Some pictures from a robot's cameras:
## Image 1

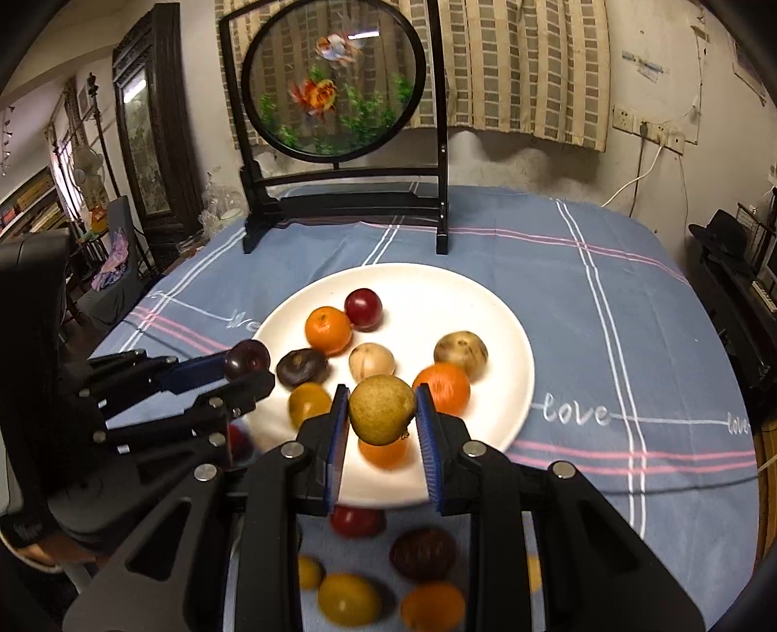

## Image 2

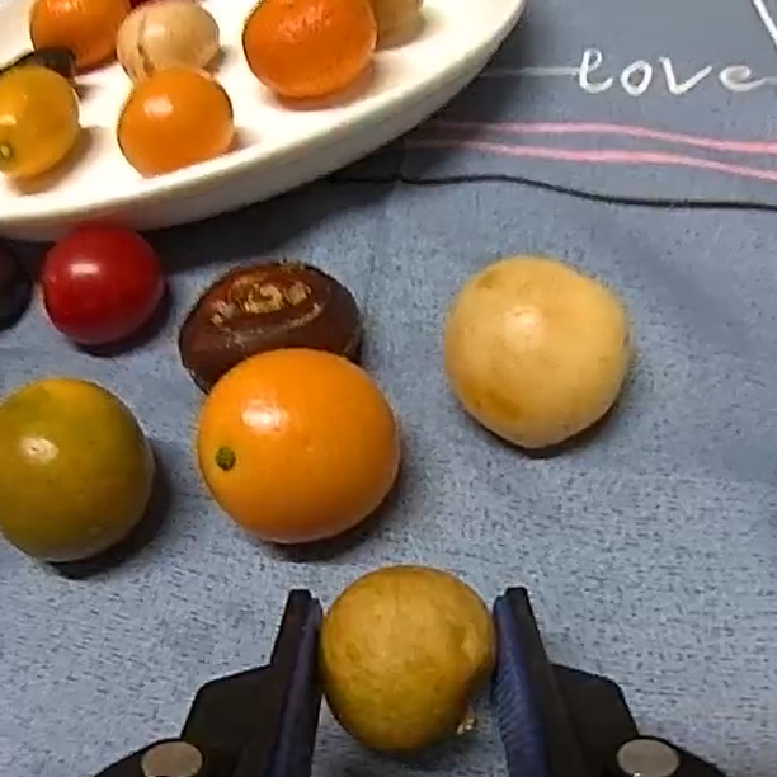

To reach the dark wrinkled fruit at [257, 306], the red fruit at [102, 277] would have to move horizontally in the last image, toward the right.
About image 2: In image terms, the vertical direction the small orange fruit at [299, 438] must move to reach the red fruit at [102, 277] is up.
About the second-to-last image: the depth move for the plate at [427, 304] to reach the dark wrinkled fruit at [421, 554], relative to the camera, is closer
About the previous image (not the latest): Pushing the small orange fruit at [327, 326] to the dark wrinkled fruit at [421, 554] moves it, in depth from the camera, closer
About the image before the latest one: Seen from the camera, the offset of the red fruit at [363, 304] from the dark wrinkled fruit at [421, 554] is 4.4 centimeters left, 15.8 centimeters up and 14.8 centimeters forward.
